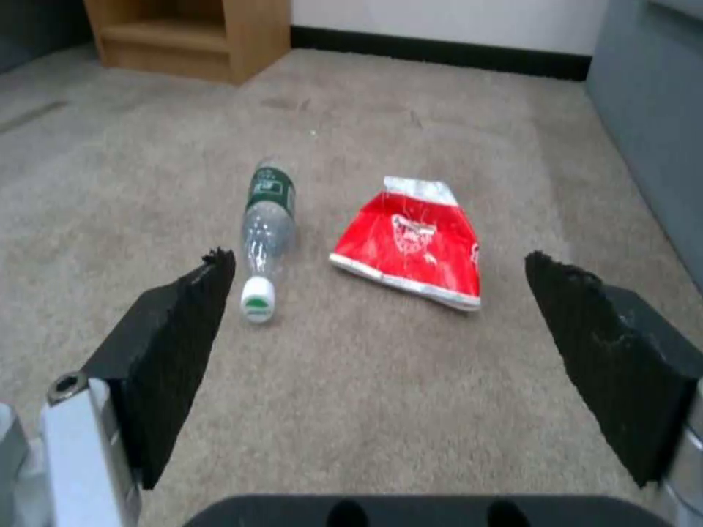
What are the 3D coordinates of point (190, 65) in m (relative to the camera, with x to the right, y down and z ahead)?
(-0.388, -0.363, 0.855)

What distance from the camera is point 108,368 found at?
0.235ft

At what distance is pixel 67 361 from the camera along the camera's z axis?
1.037 ft

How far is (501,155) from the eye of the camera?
614mm

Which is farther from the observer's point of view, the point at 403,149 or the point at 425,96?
the point at 425,96

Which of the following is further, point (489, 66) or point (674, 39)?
point (489, 66)

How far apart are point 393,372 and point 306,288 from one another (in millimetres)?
123

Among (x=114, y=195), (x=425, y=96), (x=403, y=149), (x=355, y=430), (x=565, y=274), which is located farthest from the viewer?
(x=425, y=96)

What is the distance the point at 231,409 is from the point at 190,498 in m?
0.057

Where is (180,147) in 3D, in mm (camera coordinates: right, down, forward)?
(-295, -154, 614)

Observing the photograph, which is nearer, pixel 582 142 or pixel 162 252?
pixel 162 252

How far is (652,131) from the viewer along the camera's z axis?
50.3 centimetres

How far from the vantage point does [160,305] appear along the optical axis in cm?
8.7

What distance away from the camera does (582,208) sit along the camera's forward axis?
0.503 m

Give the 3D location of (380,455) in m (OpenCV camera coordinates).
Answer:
(0.022, 0.106, 0.265)

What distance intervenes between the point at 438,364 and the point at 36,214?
20.93 inches

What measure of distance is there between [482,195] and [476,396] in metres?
0.288

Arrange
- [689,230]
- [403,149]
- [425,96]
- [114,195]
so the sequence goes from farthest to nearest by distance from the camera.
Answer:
[425,96]
[403,149]
[114,195]
[689,230]

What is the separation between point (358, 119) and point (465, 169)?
23.9cm

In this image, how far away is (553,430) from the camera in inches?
11.03

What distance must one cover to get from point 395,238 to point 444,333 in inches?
3.62

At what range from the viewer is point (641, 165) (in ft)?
1.756

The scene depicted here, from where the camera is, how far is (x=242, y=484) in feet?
0.821
